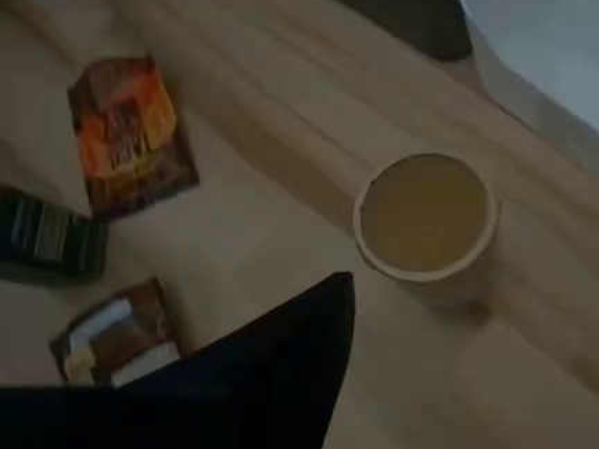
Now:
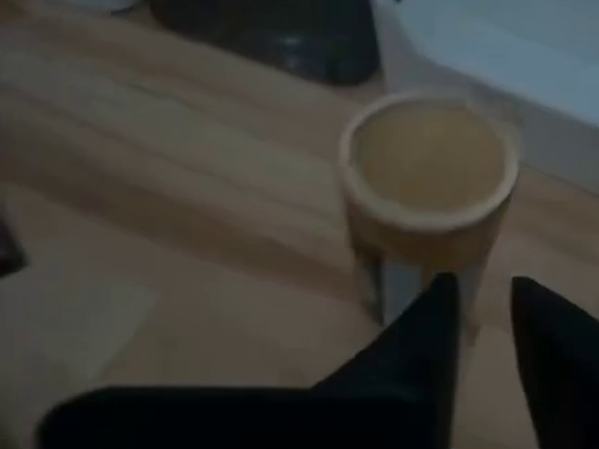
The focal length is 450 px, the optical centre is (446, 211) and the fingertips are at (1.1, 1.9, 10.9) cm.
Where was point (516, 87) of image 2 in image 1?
[582, 112]
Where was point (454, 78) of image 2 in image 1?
[529, 88]
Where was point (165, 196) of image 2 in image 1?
[287, 145]
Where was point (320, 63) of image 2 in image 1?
[424, 36]
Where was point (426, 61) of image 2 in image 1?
[506, 68]
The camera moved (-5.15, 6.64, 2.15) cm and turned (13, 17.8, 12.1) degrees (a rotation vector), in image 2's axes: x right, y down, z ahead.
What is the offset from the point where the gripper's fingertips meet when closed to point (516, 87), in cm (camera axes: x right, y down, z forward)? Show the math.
Match in image 1: (582, 112)
Lens distortion: small
Corrected for the turn = (582, 112) rotated by (-13, -17.8, -12.1) degrees = (425, 207)
Shift in y = 207 - 87 = 120 px
Pixels from centre = 207 - 211 = -4 px
Depth = (focal length · move down - pixels from centre · move ahead) / shift = (450 · 6.64 - (-4) · 2.15) / 120 = (2988 - (-8.6)) / 120 = 2996.6 / 120 = 25.0 cm
Right of the camera = (x - centre x) · depth / focal length = (516 - 446) · 25.0 / 450 = 3.9 cm
Down from the camera = (y - centre y) · depth / focal length = (87 - 211) · 25.0 / 450 = -6.9 cm
Offset = (right, down, depth) - fingertips = (3.9, -6.9, 25.0) - (1.1, 1.9, 10.9) = (2.8, -8.8, 14.1) cm
Between the fingers? no
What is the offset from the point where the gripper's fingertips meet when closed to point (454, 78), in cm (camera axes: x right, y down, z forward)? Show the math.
Match in image 1: (529, 88)
Lens distortion: small
Corrected for the turn = (529, 88) rotated by (-13, -17.8, -12.1) degrees = (372, 194)
Shift in y = 194 - 78 = 116 px
Pixels from centre = 194 - 211 = -17 px
Depth = (focal length · move down - pixels from centre · move ahead) / shift = (450 · 6.64 - (-17) · 2.15) / 116 = (2988 - (-36.55)) / 116 = 3024.55 / 116 = 26.1 cm
Right of the camera = (x - centre x) · depth / focal length = (454 - 446) · 26.1 / 450 = 0.5 cm
Down from the camera = (y - centre y) · depth / focal length = (78 - 211) · 26.1 / 450 = -7.7 cm
Offset = (right, down, depth) - fingertips = (0.5, -7.7, 26.1) - (1.1, 1.9, 10.9) = (-0.6, -9.6, 15.2) cm
Between the fingers? no
